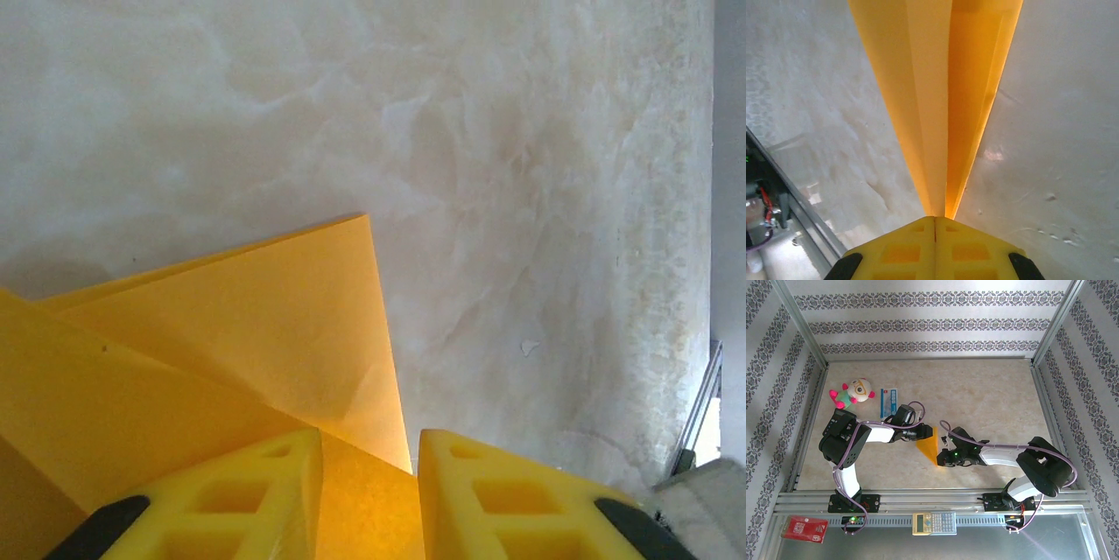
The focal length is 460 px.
Query: Find the offset of the paper near (256, 315) from the fingertip point, expressed in the gripper frame. (Unit: centimeters) Return JSON. Use signs: + is right and down and forward.
Result: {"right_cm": -2.2, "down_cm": -2.8, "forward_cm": 0.7}
